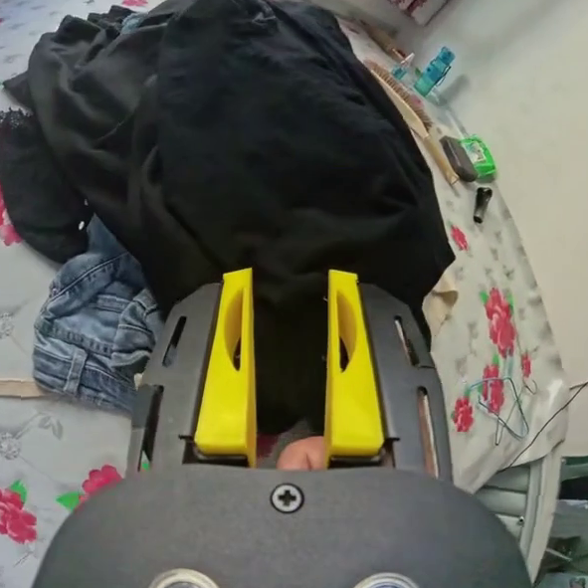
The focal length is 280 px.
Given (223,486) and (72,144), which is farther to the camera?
(72,144)

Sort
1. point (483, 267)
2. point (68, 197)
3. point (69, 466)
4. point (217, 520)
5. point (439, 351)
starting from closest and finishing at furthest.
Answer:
point (217, 520) < point (69, 466) < point (68, 197) < point (439, 351) < point (483, 267)

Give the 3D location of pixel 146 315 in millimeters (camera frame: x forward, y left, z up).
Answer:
(353, 204, -32)

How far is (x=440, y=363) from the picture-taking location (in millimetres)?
599

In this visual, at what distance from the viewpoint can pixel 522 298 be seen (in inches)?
36.82

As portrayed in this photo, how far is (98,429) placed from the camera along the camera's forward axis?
0.33 meters

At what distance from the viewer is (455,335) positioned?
2.160 feet

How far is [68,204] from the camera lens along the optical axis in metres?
0.37

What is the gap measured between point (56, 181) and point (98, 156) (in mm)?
140

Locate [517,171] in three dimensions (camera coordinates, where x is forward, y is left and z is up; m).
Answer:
(0.853, -0.914, 0.480)

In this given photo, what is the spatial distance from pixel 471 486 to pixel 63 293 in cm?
96.5

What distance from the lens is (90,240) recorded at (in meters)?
0.37

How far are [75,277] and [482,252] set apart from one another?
1.17 m

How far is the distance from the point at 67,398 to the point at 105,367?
8.8 centimetres

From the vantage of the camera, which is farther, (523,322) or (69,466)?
(523,322)

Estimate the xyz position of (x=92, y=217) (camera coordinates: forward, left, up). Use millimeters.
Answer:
(376, 334, 126)

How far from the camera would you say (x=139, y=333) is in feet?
1.14

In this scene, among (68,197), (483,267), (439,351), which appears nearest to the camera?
(68,197)

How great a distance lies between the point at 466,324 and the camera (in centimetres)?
69.6

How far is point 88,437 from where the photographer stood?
1.029ft

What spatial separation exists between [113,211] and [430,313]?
0.64 metres

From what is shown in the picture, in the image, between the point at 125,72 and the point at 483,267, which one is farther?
the point at 483,267
